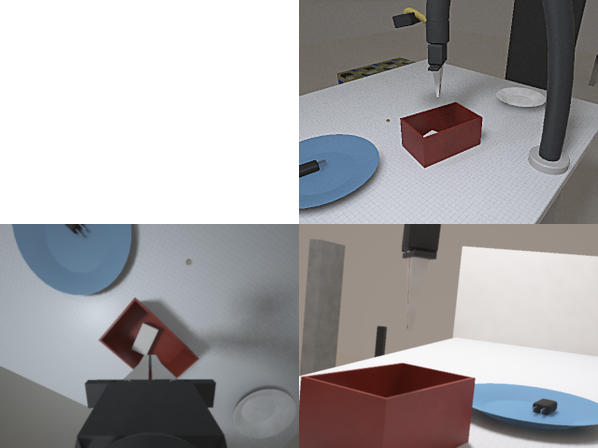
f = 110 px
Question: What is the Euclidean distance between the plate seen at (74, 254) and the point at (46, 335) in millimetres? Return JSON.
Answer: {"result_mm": 218}

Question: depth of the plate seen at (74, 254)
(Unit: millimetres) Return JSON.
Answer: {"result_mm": 254}

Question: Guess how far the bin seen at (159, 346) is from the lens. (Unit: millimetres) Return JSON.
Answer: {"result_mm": 297}

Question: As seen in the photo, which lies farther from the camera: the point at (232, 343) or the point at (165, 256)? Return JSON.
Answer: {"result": "point at (232, 343)"}

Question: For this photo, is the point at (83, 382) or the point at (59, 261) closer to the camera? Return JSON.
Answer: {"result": "point at (59, 261)"}

